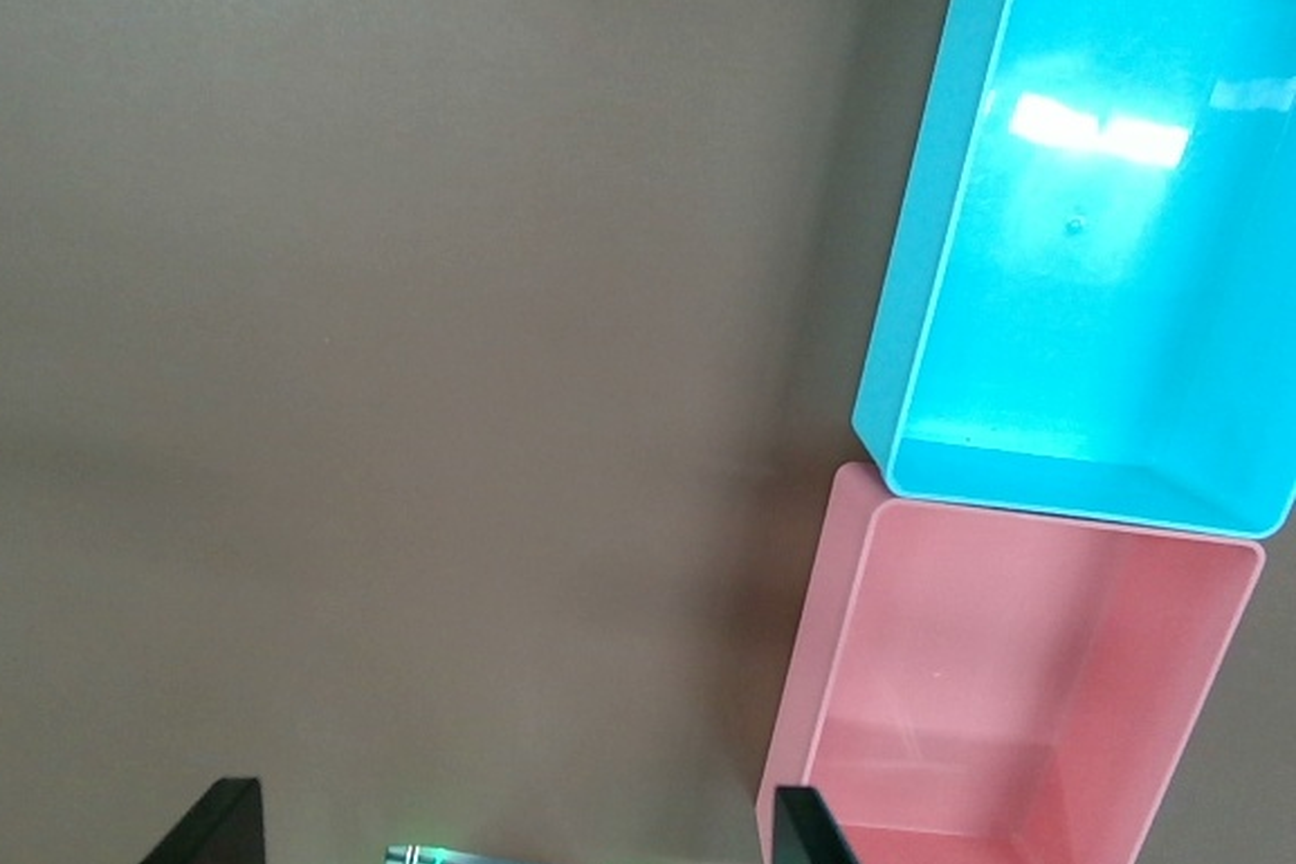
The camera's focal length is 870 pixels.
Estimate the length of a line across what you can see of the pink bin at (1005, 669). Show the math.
Physical size ≈ 25.0 cm
Edges: (793, 662), (1177, 754)
Size in pixels = √((1177 - 793)² + (754 - 662)²) = 395 px
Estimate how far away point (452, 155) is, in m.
0.53
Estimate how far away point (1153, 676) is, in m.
0.58
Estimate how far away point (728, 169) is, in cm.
53.0
